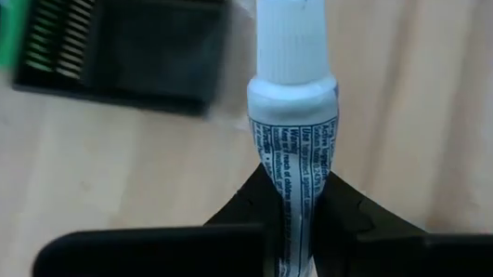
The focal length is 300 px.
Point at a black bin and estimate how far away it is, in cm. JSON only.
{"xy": [123, 33], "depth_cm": 26.6}
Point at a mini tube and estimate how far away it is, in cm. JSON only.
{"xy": [291, 122], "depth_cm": 7.4}
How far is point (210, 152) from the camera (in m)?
0.246
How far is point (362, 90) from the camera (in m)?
0.231
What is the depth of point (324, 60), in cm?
7.7
